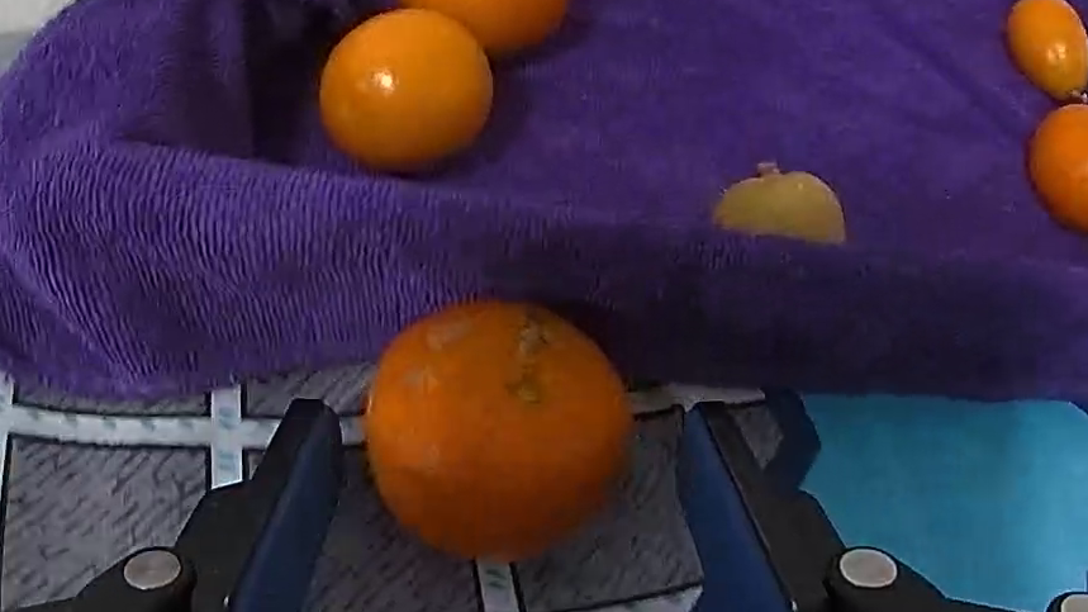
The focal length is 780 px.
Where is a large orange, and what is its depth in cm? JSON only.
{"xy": [500, 427], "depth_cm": 10.5}
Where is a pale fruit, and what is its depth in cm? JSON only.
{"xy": [779, 212], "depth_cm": 13.9}
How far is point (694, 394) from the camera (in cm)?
14.1
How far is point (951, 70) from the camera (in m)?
0.225
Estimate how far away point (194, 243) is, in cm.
10.9
